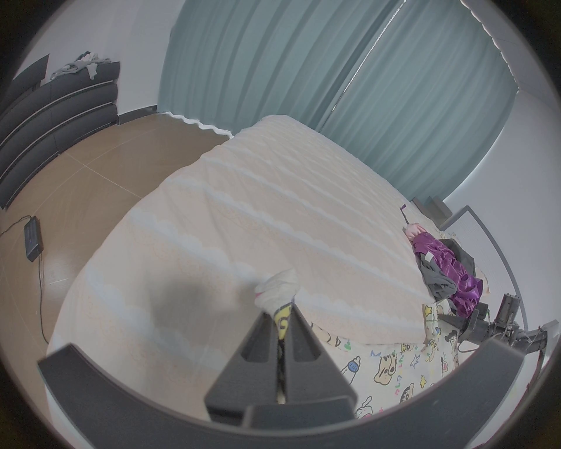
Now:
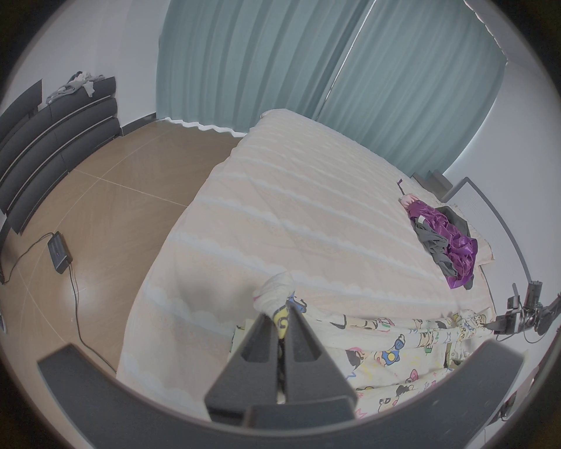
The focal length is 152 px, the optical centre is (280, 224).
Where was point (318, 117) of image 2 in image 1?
[322, 128]
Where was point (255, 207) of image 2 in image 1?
[198, 238]
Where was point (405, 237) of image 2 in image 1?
[410, 280]
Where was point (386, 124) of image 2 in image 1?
[392, 144]
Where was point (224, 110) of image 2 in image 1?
[226, 111]
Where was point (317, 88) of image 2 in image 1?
[325, 98]
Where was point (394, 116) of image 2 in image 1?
[402, 136]
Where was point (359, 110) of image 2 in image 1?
[365, 126]
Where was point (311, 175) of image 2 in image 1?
[299, 192]
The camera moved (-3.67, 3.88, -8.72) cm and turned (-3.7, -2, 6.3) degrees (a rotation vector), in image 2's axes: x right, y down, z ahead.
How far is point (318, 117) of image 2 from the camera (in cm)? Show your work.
In image 1: (322, 128)
Lens distortion: too large to triangulate
Depth by eye ≈ 111.7 cm
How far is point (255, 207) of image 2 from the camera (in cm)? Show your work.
In image 1: (198, 238)
Lens distortion: too large to triangulate
Depth by eye ≈ 22.8 cm
